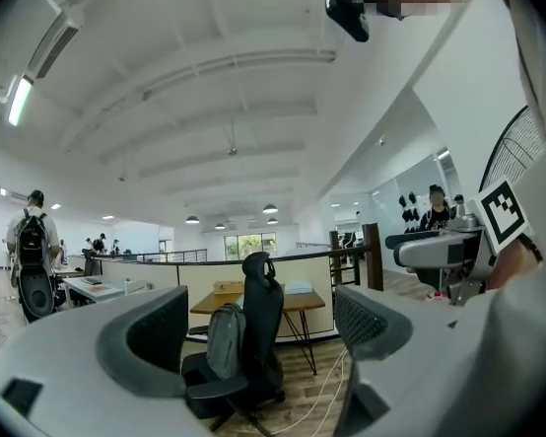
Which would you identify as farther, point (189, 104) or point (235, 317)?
point (189, 104)

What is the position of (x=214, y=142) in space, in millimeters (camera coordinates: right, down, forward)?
(-1461, -1918, 3319)

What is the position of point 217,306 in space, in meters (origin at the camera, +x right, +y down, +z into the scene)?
(-0.431, 0.697, 1.029)

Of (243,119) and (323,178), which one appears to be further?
(323,178)

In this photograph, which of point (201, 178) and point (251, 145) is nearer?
point (251, 145)

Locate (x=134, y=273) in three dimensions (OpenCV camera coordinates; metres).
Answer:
(-1.989, 0.818, 1.582)

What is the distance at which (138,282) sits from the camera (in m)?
1.30

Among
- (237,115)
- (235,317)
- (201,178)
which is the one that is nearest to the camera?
(235,317)

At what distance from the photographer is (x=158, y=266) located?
1.60 m

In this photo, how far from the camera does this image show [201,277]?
1.58 metres

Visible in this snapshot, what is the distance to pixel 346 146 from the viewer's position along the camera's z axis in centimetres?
186.7

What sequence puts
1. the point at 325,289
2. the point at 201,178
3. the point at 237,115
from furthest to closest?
the point at 201,178
the point at 237,115
the point at 325,289

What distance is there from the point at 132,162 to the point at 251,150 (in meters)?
3.50

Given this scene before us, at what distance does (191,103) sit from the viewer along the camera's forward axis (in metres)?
2.02

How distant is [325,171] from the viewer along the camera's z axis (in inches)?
112.46

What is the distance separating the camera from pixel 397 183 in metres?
3.10

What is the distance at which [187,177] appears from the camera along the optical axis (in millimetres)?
4578

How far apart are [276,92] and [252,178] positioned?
3.21 meters

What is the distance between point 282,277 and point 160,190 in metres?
5.89

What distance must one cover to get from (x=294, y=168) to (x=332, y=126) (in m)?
2.91

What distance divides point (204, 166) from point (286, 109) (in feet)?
9.75

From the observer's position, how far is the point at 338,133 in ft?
6.57

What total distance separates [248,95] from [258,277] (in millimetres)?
2907
